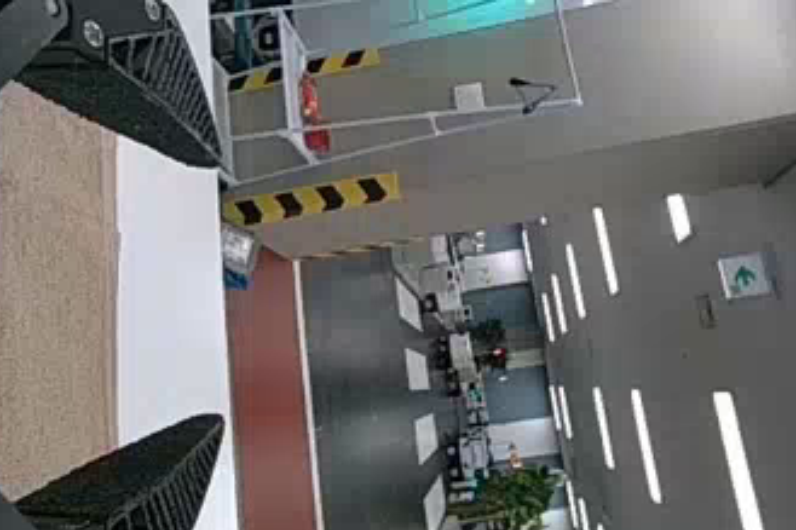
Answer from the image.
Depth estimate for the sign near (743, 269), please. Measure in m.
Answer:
Maybe 2.88 m.
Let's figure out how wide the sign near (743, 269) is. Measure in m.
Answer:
Approximately 0.24 m.
